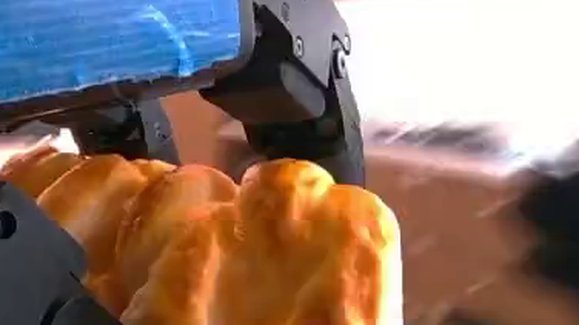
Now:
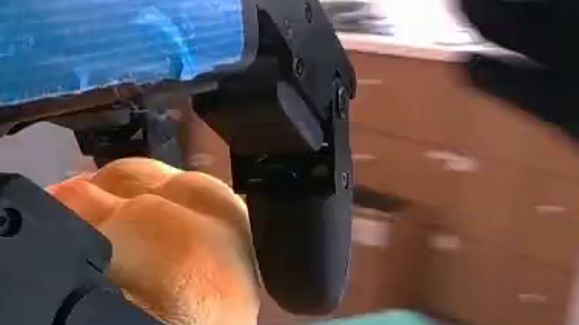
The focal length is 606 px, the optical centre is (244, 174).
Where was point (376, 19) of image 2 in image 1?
[491, 147]
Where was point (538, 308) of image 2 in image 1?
out of view
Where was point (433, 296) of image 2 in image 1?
out of view
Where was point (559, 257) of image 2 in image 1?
out of view
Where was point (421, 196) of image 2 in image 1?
out of view
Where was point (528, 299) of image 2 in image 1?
out of view
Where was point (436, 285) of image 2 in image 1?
out of view
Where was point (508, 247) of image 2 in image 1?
out of view
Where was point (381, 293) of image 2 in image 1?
out of view
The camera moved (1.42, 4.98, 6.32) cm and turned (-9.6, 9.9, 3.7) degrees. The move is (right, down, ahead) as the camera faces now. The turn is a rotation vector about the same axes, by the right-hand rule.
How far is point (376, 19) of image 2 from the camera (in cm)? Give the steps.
Same point in image 1: (491, 147)
Lens distortion: small
With the camera's turn undone = (491, 147) rotated by (9.6, -9.9, -3.7) degrees = (375, 35)
Shift in y = 35 - 19 = 16 px
Pixels from centre = 35 - 174 = -139 px
Depth = (focal length * move down - pixels from centre * move ahead) / shift = (606 * 4.98 - (-139) * 6.32) / 16 = (3017.88 - (-878.48)) / 16 = 3896.36 / 16 = 243.5 cm
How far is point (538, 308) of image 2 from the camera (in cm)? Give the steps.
Same point in image 1: out of view, so can't triangulate
Estimated depth ≈ 176.4 cm
